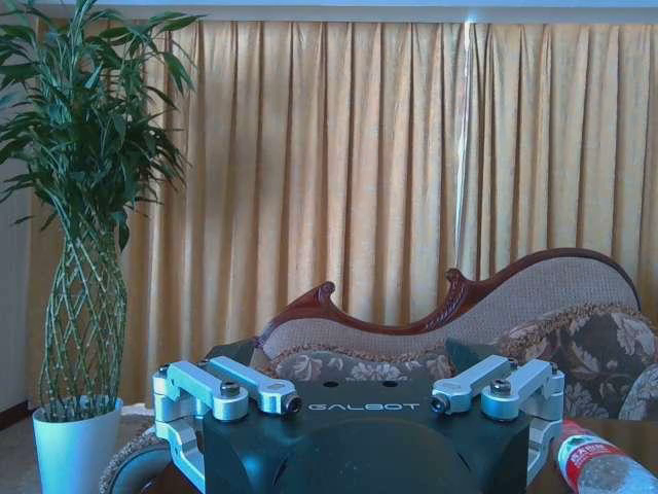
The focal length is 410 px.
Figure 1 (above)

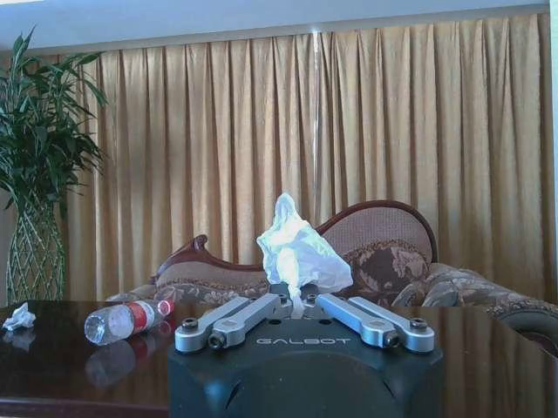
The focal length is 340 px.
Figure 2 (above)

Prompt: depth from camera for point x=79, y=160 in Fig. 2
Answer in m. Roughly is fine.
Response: Close to 2.3 m.

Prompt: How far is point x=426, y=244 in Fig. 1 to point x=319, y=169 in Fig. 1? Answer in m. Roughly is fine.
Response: I get 0.7 m.

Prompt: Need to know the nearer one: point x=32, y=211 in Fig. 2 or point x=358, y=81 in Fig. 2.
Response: That's point x=32, y=211 in Fig. 2.

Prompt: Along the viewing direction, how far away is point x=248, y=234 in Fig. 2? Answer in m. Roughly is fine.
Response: Maybe 2.6 m.

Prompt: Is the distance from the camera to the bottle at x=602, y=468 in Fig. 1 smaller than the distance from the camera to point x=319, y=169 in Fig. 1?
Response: yes

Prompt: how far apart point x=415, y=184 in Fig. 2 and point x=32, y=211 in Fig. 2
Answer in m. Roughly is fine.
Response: Roughly 2.5 m in a straight line.

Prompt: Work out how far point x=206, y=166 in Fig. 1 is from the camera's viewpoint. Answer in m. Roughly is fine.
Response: It's roughly 2.4 m from the lens.

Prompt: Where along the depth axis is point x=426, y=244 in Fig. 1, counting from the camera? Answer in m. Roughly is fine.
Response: I'd say 2.3 m.

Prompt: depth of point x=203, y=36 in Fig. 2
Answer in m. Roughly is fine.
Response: About 2.5 m.

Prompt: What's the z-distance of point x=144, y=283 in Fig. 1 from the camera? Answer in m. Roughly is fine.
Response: 2.4 m.

